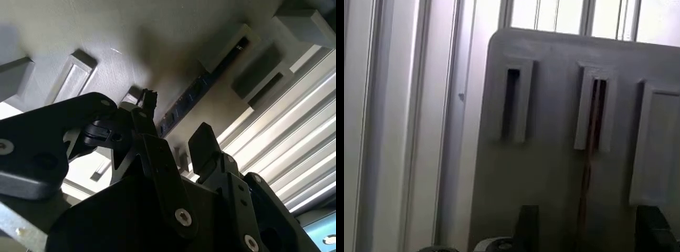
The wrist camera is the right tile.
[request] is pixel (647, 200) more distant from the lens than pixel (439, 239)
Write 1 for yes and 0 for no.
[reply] 0
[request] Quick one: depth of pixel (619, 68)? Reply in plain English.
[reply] 168 mm, roughly.
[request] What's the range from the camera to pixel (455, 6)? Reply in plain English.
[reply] 183 mm from the camera.
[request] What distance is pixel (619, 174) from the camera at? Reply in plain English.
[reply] Around 175 mm.
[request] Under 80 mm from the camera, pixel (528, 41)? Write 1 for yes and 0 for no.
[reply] 0
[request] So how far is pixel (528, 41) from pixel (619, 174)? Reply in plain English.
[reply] Around 75 mm.
